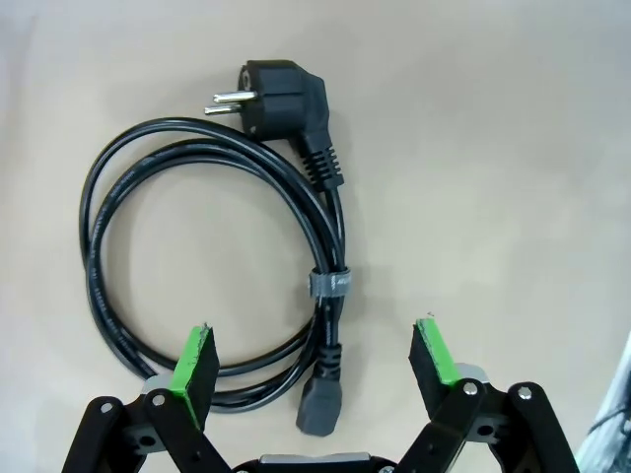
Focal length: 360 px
How long would a straight line from the surface at (168, 97) to the surface at (573, 205) be?
Answer:
24.1 centimeters
Distance of the surface at (365, 72) from the lens?
Answer:
16.7 centimeters
the depth at the surface at (570, 80)?
Answer:
16.3 centimeters
Find out if the surface at (402, 257) is farther than 40 centimeters from the camera
Answer:
No
How much distance separates the camera from the surface at (168, 97)?
Answer:
17.0 centimeters
Depth reading at the surface at (573, 205)?
Answer:
17.5 centimeters
Guess how far the surface at (209, 227) is from the lens.
Answer:
18.0 centimeters
